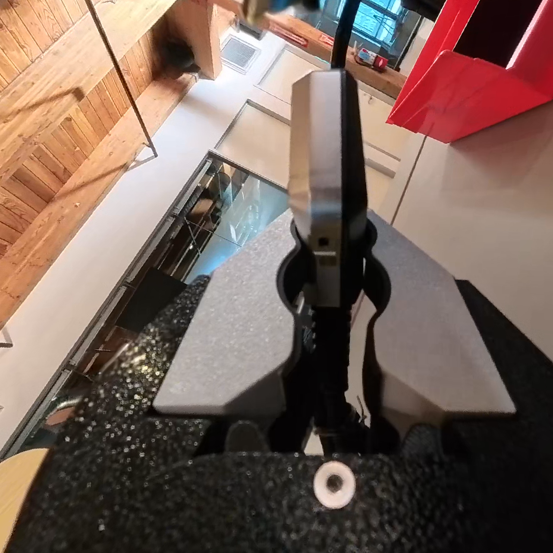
(1) Now determine: the red bin at 544,9 or the silver HDMI switch at 327,170, which is farther from the camera?
Solution: The red bin.
(2) Report the depth value at the surface at 330,410.
Solution: 10.8 cm.
(3) Can you tell me whether the surface at 139,378 or the surface at 252,135 is closer to the camera?
Solution: The surface at 139,378.
(4) How far off is the surface at 170,114 from whoever took this picture?
Solution: 449.1 cm.
